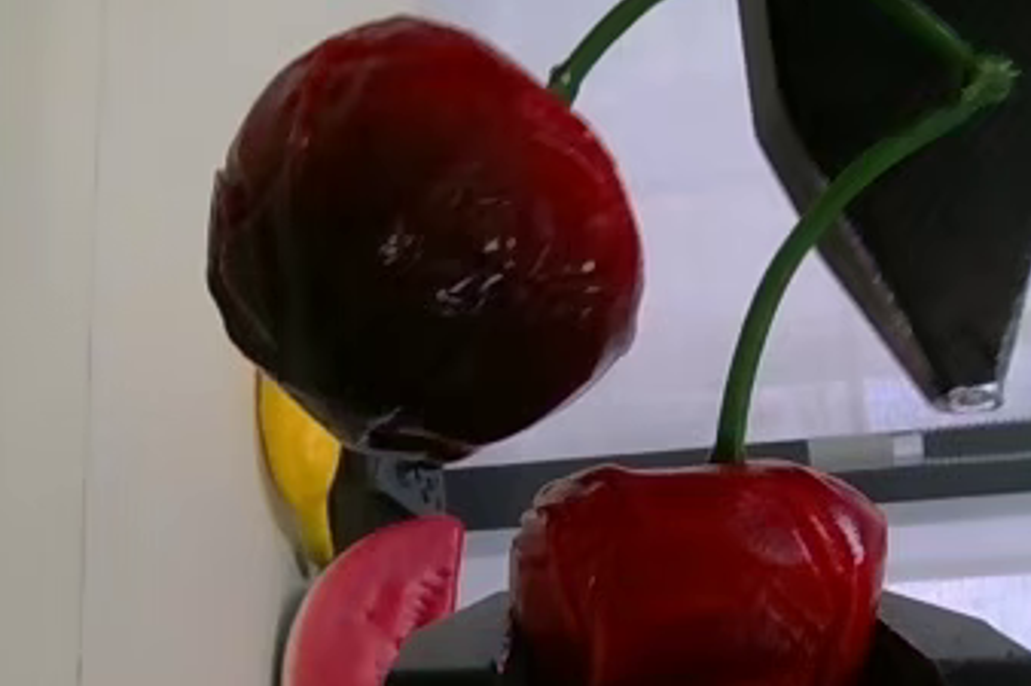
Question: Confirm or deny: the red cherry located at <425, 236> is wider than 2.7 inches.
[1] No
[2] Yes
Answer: [1]

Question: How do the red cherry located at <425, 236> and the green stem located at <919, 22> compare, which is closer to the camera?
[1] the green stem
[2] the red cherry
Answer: [2]

